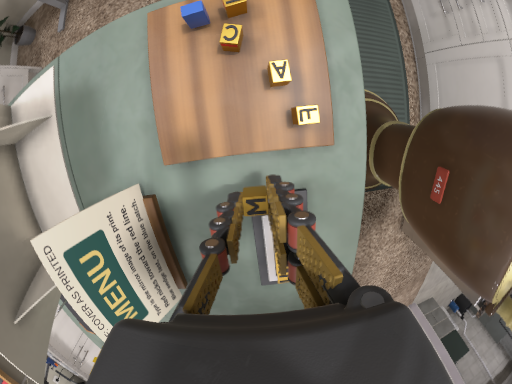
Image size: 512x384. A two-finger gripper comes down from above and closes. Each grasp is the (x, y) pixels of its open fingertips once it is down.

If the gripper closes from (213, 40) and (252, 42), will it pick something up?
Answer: Yes

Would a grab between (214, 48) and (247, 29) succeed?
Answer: Yes

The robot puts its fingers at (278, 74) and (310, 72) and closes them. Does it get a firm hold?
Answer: No

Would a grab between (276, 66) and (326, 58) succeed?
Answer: No

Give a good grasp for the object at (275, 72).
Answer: [[257, 78], [297, 72]]

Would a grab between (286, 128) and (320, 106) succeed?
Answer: Yes

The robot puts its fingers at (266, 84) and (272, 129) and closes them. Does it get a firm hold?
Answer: No

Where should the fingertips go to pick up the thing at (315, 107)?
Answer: [[299, 96], [306, 133]]

